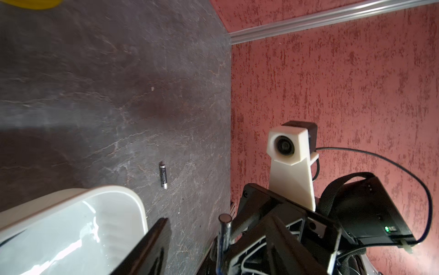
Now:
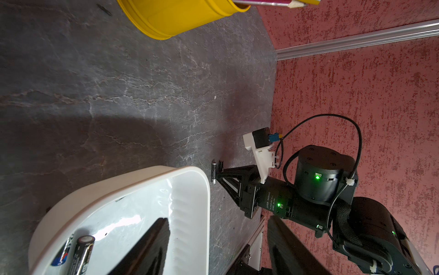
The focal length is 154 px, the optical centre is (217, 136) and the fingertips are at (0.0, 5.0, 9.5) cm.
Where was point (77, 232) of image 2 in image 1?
out of view
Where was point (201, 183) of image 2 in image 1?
[128, 202]
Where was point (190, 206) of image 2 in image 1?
[122, 230]
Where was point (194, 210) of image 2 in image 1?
[128, 233]
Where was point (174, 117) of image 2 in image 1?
[85, 120]
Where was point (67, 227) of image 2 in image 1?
out of view
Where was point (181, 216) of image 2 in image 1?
[115, 242]
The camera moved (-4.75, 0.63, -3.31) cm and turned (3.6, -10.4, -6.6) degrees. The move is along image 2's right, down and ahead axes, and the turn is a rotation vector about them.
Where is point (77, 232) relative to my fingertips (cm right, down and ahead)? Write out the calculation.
Match in image 1: out of view, so can't triangulate
Estimated depth: about 14.3 cm
Right of the camera: about -13.1 cm
Down from the camera: about 8.4 cm
Offset = (right, down, depth) - fingertips = (-13.1, 8.4, 14.3) - (0.0, 5.0, 9.5) = (-13.1, 3.4, 4.8) cm
Is that point where the fingertips would close? no
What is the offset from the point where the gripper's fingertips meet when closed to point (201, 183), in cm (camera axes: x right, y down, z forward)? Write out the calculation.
Match in image 1: (128, 202)
Lens distortion: small
Without the rotation = (128, 202) rotated by (-3.6, 10.4, 6.6) degrees = (153, 199)
Shift in x = 153 - 201 = -48 px
Pixels from centre = 153 - 217 = -64 px
Depth = (focal length * move right - pixels from centre * move ahead) / shift = (154 * (-4.75) - (-64) * (-3.31)) / (-48) = (-731.5 - 211.84) / (-48) = -943.34 / (-48) = 19.7 cm
Right of the camera: about -2.1 cm
Down from the camera: about 5.6 cm
Offset = (right, down, depth) - fingertips = (-2.1, 5.6, 19.7) - (0.0, 5.0, 9.5) = (-2.1, 0.6, 10.2) cm
Is that point where the fingertips would close? no
